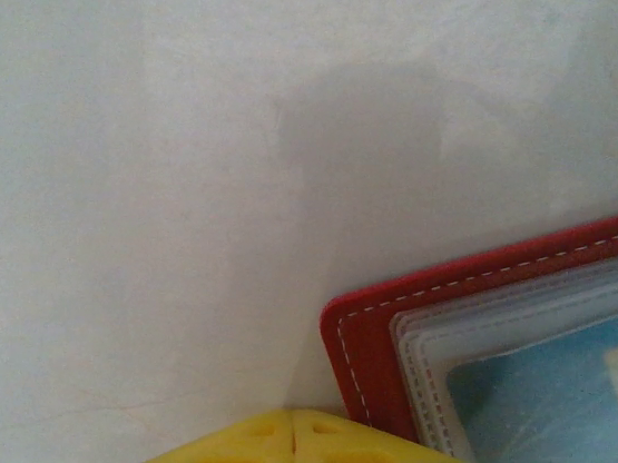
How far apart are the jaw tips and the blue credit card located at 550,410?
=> 48 mm.
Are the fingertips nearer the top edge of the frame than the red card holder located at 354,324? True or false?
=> False.
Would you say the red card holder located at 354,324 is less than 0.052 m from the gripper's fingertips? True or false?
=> True.
